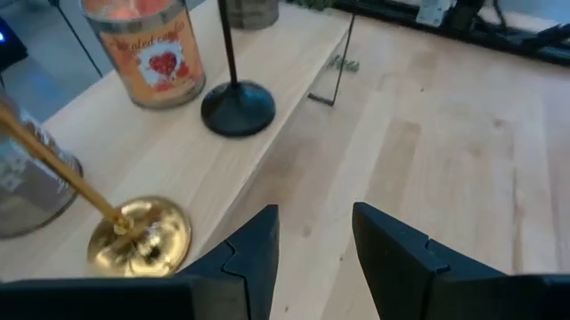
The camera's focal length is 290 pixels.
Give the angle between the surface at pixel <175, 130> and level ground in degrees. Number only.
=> 0
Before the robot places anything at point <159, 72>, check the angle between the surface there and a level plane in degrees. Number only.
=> 90
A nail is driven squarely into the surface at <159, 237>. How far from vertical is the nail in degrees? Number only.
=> 27
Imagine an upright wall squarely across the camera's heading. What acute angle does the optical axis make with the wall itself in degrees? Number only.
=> 35
